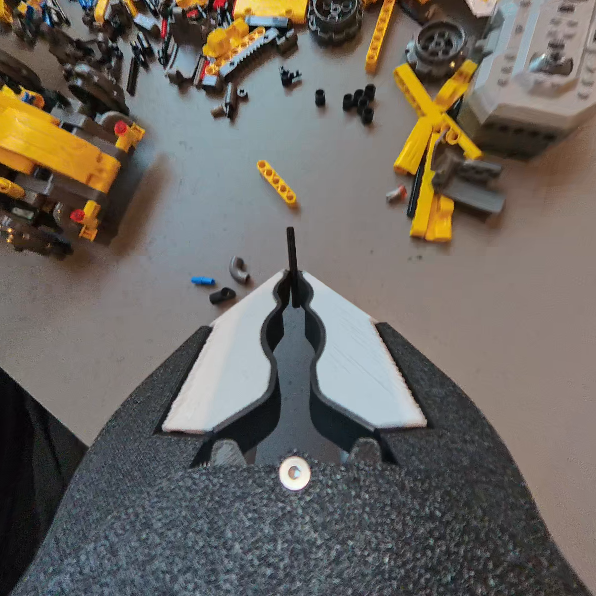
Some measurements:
the thin black rod near <291, 257> depth from viewpoint	153 mm
pixel <53, 137> compared to pixel <276, 33>, nearer	Pixel <53, 137>
camera range to the grey table near <462, 309>	165 mm
pixel <211, 349> depth value	85 mm
depth at pixel <591, 355>	153 mm
